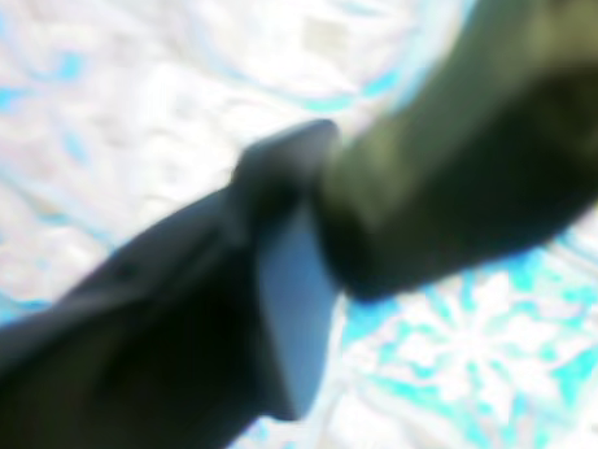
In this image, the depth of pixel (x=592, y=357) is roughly 20.4 centimetres.
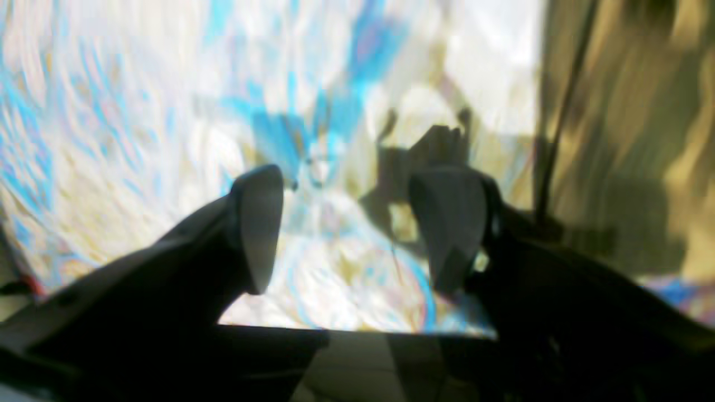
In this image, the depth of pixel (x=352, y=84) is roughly 13.0 centimetres.
